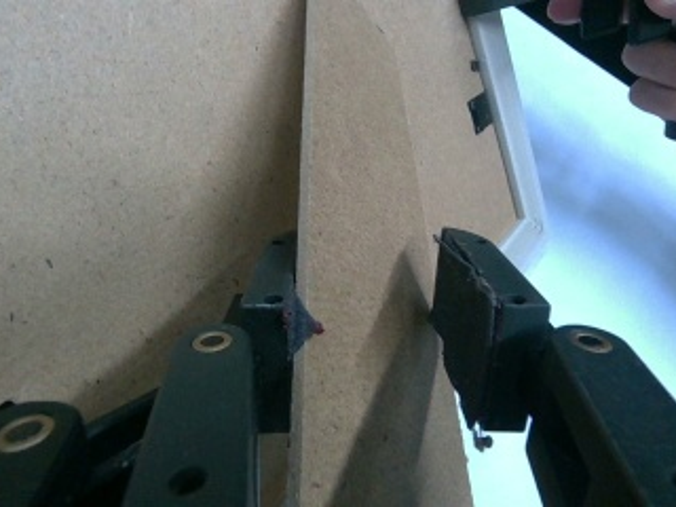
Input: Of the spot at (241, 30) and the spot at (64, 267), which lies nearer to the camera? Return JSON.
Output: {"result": "spot at (64, 267)"}
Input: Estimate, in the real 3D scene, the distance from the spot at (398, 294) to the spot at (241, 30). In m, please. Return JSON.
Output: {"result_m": 0.099}
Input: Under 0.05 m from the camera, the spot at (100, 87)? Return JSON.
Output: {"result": false}
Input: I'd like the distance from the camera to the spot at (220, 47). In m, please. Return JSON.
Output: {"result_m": 0.136}
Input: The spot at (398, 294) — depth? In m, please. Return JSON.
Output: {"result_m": 0.098}
